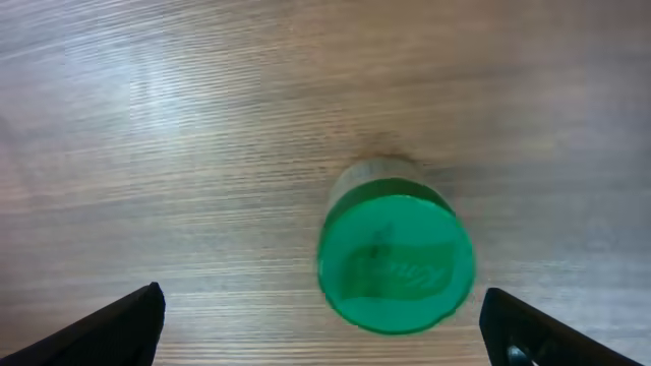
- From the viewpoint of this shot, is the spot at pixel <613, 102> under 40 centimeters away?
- Yes
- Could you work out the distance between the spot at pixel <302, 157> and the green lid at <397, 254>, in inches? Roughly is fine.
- Close to 4 inches.
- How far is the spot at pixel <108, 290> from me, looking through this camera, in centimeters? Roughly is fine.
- 26 centimeters.
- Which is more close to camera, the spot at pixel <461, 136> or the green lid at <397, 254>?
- The green lid at <397, 254> is closer to the camera.
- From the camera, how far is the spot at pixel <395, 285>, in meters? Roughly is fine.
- Looks like 0.14 meters.
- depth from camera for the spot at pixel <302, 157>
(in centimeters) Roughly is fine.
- The camera is 22 centimeters from the spot at pixel <302, 157>.
